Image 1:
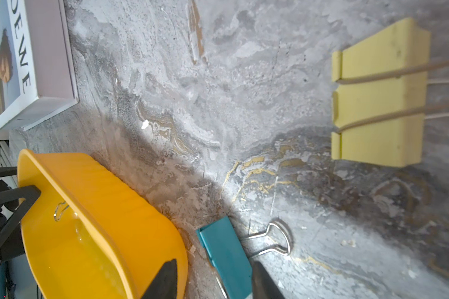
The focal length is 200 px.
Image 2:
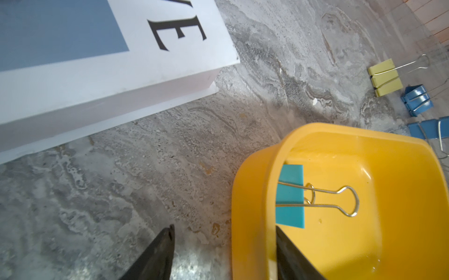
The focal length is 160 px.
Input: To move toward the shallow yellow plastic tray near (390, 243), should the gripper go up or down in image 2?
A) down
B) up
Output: A
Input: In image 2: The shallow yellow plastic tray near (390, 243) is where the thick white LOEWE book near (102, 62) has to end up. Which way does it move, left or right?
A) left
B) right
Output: B
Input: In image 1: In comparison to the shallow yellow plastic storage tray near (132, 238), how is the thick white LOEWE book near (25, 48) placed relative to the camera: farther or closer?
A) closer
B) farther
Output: B
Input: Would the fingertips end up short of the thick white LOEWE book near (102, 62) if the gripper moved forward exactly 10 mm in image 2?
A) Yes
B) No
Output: A
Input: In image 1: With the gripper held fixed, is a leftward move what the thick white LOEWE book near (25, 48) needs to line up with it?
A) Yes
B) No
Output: B
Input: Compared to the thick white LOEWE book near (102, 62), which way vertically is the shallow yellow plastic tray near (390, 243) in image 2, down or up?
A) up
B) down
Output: B
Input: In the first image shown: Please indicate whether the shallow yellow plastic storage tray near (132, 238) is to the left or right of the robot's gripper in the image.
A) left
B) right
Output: A
